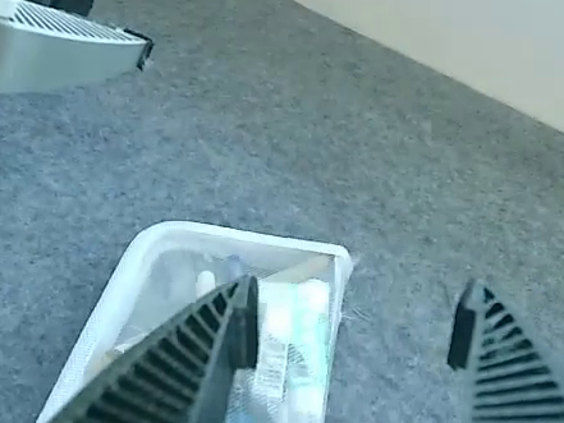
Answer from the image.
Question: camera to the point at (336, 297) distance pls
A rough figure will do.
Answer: Depth: 32 centimetres.

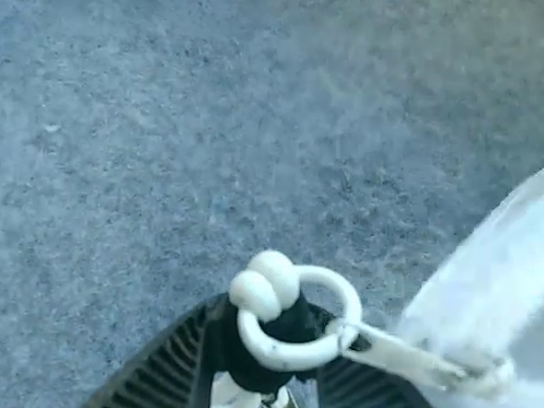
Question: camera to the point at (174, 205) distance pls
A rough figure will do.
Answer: Depth: 24 centimetres.

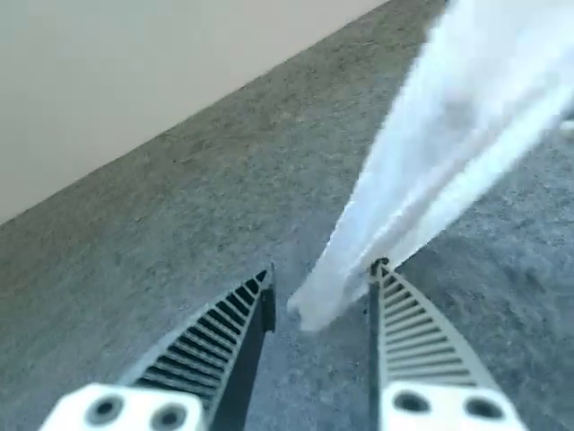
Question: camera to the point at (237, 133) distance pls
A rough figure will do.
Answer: Depth: 41 centimetres.

